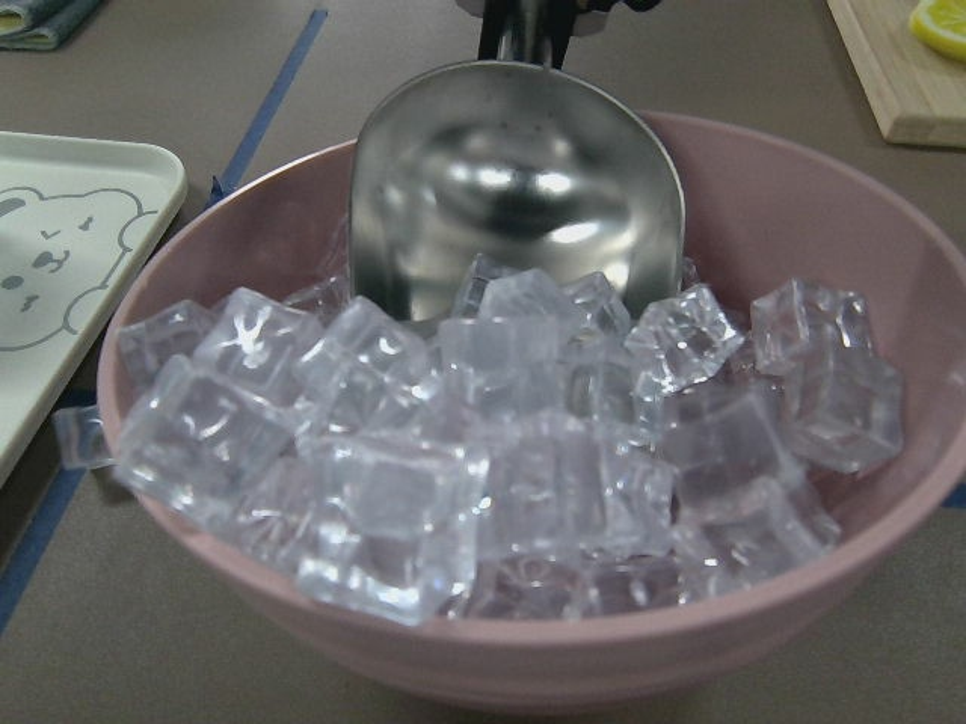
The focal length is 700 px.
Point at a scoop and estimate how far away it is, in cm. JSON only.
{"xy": [504, 159], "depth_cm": 22.0}
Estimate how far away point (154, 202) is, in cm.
34.2
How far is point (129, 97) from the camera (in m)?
0.403
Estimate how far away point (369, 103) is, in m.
0.398
